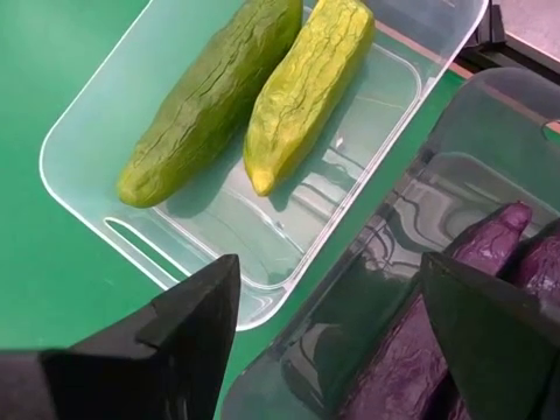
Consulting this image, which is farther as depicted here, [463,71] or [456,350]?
[463,71]

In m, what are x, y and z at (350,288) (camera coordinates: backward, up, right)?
(-0.227, -0.047, 0.043)

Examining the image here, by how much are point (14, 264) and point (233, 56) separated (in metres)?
0.210

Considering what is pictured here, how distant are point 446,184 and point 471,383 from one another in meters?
0.166

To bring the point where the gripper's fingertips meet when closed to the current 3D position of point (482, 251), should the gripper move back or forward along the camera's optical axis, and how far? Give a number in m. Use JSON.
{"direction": "forward", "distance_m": 0.080}

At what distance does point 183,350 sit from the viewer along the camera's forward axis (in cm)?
6.9

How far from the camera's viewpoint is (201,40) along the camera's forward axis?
22.8 centimetres

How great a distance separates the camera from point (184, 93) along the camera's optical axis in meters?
0.217

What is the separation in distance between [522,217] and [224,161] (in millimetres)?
178

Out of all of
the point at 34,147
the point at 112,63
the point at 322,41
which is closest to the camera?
the point at 112,63

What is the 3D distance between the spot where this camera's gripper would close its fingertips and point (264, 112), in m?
0.122

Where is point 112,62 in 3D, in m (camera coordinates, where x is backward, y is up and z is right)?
(-0.186, 0.072, -0.082)

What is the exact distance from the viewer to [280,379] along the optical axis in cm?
22.4

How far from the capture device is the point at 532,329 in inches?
2.40

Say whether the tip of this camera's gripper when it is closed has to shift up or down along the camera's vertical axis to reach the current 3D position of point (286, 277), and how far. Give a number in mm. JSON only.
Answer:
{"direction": "down", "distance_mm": 24}

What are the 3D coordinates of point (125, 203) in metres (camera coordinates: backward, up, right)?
(-0.218, 0.004, -0.088)

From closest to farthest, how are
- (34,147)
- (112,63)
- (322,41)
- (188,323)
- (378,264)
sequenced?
(188,323) < (112,63) < (322,41) < (378,264) < (34,147)

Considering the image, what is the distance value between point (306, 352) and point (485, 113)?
0.163 meters

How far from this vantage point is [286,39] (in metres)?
0.226

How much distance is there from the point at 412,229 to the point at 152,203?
6.08 inches

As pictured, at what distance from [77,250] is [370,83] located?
0.745 ft

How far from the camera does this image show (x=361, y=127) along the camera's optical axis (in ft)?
0.798

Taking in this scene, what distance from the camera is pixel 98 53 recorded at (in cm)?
28.7

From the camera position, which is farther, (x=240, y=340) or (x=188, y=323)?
(x=240, y=340)

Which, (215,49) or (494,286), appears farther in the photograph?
(215,49)

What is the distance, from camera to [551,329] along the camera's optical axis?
6.0 centimetres

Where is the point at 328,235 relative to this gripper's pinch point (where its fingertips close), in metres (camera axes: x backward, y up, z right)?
(-0.124, 0.002, 0.017)
